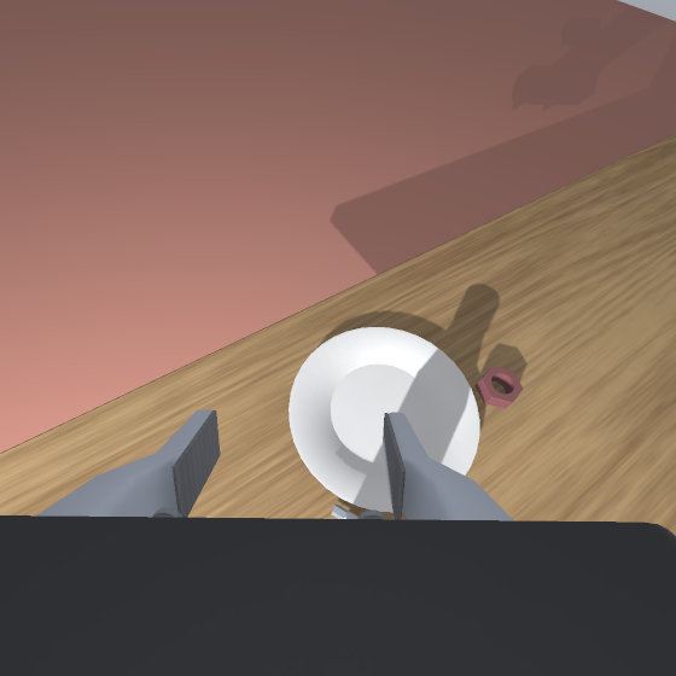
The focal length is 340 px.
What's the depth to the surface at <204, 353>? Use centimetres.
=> 104.9 cm
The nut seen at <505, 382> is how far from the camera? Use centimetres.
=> 32.2 cm
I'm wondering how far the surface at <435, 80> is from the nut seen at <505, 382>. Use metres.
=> 2.447 m
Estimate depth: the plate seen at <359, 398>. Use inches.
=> 12.2 in
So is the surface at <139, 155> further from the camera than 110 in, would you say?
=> no
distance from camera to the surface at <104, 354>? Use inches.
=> 40.6 in
